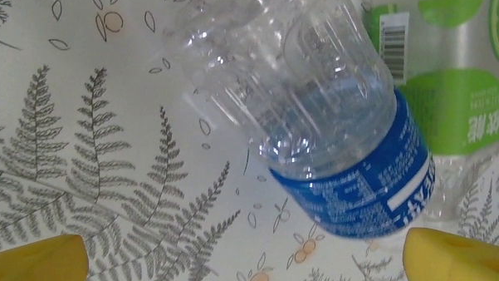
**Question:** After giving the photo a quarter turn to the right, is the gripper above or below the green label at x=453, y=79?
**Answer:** Above

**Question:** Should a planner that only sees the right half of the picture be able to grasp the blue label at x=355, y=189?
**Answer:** Yes

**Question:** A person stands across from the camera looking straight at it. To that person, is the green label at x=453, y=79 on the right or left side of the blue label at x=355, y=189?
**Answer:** Left

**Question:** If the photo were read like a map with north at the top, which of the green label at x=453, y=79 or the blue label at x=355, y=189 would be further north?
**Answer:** The green label

